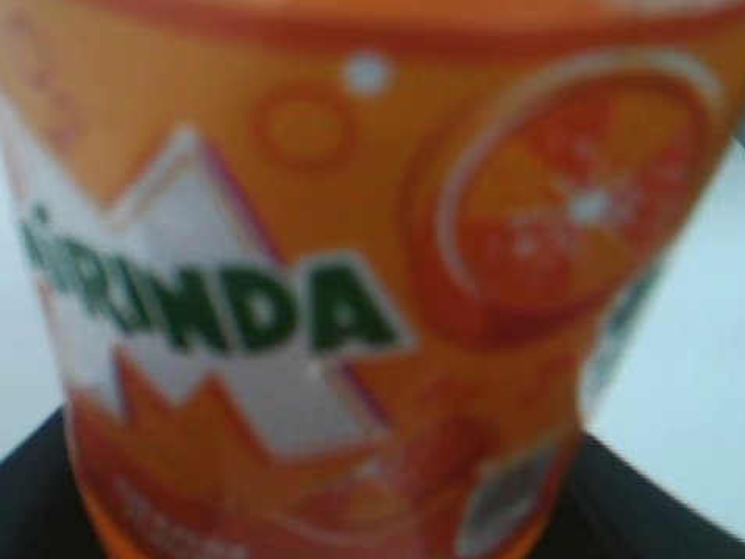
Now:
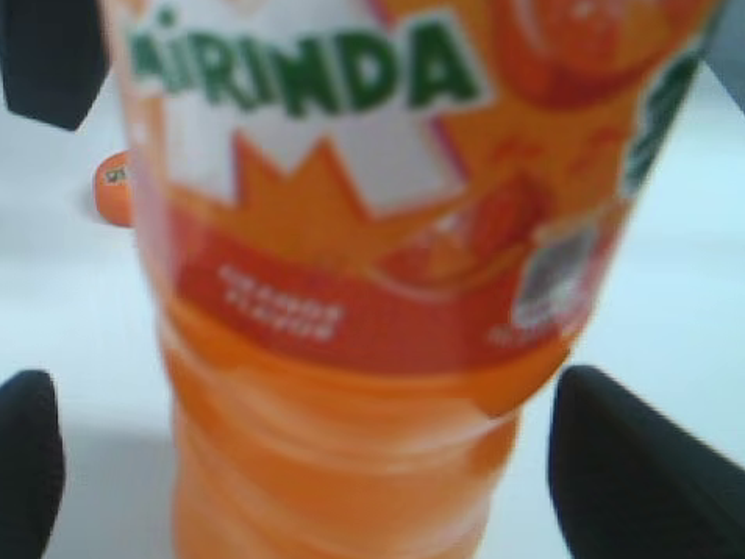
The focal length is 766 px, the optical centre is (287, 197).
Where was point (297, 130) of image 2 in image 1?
[182, 363]
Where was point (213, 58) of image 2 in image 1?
[88, 269]
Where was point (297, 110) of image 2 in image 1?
[180, 342]
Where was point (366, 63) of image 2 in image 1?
[258, 302]
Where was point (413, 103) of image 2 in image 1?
[316, 347]
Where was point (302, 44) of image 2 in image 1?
[181, 274]
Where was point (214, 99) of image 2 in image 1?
[93, 310]
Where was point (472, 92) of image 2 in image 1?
[389, 337]
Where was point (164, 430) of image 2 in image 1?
hidden
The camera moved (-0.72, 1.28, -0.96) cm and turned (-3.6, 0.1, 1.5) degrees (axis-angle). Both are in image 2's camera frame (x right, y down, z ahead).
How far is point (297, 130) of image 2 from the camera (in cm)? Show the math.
Same point in image 1: (182, 363)
Lens distortion: small
Corrected for the turn = (182, 363) rotated by (3.6, -0.1, -1.5) degrees = (186, 316)
Parallax in y = 316 − 130 = 186 px
Pixels from centre = 316 − 197 = 119 px
Depth = (focal length × move down − pixels from centre × move ahead) ÷ parallax = (766 × 1.28 − 119 × (-0.96)) ÷ 186 = (980.48 − (-114.24)) ÷ 186 = 1094.72 ÷ 186 = 5.9 cm
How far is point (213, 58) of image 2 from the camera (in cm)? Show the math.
Same point in image 1: (88, 269)
Lens distortion: small
Corrected for the turn = (88, 269) rotated by (3.6, -0.1, -1.5) degrees = (89, 226)
Parallax in y = 226 − 58 = 168 px
Pixels from centre = 226 − 197 = 29 px
Depth = (focal length × move down − pixels from centre × move ahead) ÷ parallax = (766 × 1.28 − 29 × (-0.96)) ÷ 168 = (980.48 − (-27.84)) ÷ 168 = 1008.32 ÷ 168 = 6.0 cm
